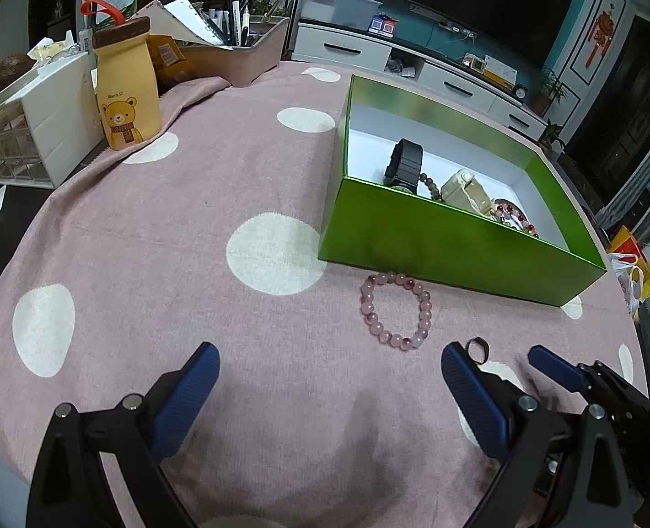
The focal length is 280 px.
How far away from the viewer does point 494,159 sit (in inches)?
12.18

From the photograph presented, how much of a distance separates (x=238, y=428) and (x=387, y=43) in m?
1.926

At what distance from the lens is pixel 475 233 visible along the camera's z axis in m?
0.157

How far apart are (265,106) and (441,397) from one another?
1.198 ft

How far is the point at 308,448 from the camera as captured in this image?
0.414ft

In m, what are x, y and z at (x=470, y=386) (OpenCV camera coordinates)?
(0.050, 0.043, 0.081)

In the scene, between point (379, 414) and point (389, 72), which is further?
point (389, 72)

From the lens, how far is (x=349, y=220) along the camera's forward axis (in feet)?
0.531

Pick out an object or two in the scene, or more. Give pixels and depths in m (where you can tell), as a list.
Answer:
- pink bead bracelet [397,311]
- black watch [404,162]: 0.209 m
- pale watch [464,192]

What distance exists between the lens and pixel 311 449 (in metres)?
0.126

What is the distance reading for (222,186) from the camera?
0.719 ft

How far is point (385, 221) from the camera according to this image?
0.524 feet

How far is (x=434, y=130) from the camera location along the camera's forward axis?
0.295 m

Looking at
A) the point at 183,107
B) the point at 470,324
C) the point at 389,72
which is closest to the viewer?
the point at 470,324

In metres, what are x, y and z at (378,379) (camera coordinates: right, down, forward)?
(0.032, 0.069, 0.157)

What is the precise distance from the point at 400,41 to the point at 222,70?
1732 millimetres

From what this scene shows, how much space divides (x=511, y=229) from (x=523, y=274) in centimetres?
6.4

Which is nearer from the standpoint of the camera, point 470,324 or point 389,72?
point 470,324
